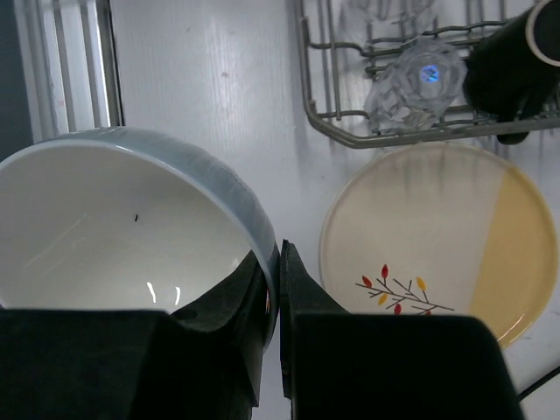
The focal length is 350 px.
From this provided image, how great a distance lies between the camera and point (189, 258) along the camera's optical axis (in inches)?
6.80

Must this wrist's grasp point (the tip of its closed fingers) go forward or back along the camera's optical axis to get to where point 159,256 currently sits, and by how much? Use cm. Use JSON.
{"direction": "forward", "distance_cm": 2.3}

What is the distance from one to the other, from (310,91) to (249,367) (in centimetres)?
29.0

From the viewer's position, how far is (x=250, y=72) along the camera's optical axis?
334 millimetres

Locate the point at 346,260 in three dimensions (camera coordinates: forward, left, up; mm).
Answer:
(328, -56, -50)

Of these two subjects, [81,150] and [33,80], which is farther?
[33,80]

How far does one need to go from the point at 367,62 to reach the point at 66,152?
0.28 metres

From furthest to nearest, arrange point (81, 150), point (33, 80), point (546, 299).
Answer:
1. point (33, 80)
2. point (546, 299)
3. point (81, 150)

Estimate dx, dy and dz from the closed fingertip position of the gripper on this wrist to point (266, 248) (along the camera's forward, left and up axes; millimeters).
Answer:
(-34, 1, 5)

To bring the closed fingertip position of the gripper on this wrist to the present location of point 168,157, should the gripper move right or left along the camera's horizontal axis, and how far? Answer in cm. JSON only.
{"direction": "left", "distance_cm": 3.1}

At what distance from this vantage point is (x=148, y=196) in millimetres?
158

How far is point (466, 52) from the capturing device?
0.31 metres

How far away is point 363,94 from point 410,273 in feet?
0.57

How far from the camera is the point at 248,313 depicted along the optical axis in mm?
78

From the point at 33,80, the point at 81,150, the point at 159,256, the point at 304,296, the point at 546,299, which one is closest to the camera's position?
the point at 304,296

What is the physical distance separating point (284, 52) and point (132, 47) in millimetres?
157

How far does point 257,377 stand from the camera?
8.6cm

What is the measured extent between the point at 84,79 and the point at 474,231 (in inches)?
16.27

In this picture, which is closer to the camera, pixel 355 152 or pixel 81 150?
pixel 81 150

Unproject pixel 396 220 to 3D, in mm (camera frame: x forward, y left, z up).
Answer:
(320, -102, -11)

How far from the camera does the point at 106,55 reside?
0.35 m

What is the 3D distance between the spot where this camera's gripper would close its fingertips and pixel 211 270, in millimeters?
43

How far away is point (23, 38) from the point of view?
1.175 ft

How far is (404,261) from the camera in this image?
0.32 meters

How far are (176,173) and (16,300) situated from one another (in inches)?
4.06

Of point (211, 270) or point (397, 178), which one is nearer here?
point (211, 270)

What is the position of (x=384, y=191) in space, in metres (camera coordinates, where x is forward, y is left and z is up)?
(0.319, -0.091, 0.016)
